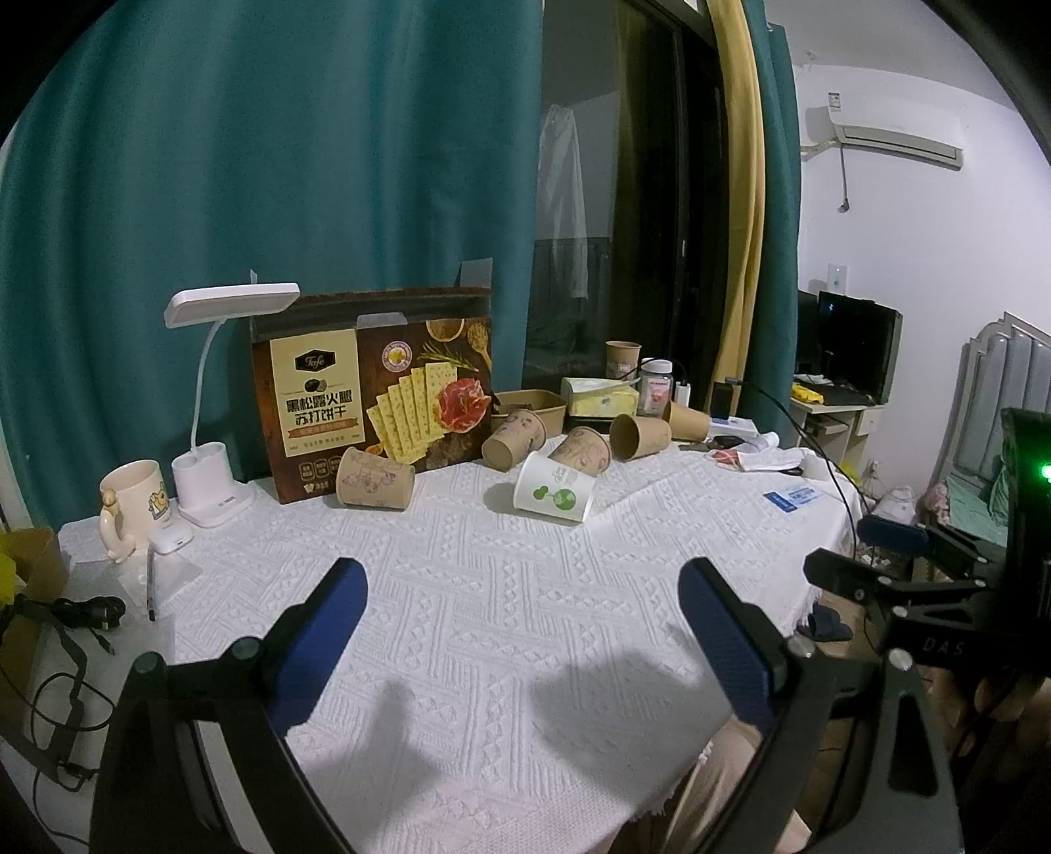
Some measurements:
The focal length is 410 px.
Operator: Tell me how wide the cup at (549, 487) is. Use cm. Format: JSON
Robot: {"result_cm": 6.1}
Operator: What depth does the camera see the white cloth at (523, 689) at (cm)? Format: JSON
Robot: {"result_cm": 26.0}
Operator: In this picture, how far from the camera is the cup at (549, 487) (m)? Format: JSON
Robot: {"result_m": 0.450}
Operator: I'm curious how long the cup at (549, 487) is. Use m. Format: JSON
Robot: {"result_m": 0.087}
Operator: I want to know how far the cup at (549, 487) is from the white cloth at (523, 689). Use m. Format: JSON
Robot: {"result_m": 0.234}
